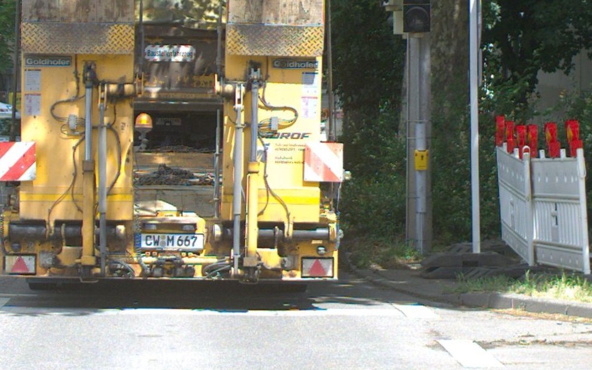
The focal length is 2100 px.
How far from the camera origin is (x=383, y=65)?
27.2 metres

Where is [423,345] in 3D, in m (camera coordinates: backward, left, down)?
(-13.50, -0.82, 1.02)

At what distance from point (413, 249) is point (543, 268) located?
2.28 m

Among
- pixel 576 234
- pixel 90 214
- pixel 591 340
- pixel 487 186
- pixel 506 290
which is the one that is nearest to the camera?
pixel 591 340

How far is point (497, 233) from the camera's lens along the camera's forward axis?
19001 mm

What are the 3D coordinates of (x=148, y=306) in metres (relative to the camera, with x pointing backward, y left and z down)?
(-15.82, 1.11, 0.91)

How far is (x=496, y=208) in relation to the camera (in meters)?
21.0

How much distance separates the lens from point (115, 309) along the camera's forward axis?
15584 mm

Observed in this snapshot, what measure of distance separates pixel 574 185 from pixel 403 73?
10412mm

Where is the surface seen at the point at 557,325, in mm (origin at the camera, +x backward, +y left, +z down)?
(-14713, -1816, 972)

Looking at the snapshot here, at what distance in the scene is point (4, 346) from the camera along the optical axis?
1311 centimetres

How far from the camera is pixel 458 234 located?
69.2ft

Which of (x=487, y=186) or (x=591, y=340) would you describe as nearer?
(x=591, y=340)

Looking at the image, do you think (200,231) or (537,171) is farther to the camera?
(537,171)

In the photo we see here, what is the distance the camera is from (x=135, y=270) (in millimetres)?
15379

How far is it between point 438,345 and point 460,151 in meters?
8.63

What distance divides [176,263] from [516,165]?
626cm

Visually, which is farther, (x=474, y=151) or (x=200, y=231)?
(x=474, y=151)

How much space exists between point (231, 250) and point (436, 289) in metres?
2.89

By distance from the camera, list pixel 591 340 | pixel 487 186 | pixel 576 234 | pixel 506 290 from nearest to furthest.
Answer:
pixel 591 340 → pixel 506 290 → pixel 576 234 → pixel 487 186

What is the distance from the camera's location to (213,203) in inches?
623

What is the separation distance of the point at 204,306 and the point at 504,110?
7.10 metres

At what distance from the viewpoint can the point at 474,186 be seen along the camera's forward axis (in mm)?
21588
